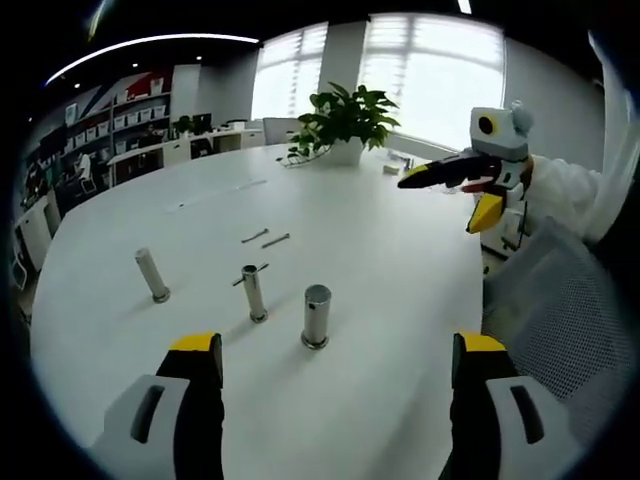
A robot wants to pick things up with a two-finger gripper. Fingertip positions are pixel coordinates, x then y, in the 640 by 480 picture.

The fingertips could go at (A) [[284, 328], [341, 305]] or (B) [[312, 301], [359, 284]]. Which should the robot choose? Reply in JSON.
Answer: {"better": "A", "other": "finger_hits_object"}

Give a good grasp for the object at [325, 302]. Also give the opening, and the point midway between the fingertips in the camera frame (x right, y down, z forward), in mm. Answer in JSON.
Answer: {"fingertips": [[291, 315], [340, 320]], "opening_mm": 41, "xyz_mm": [-15, 61, 169]}

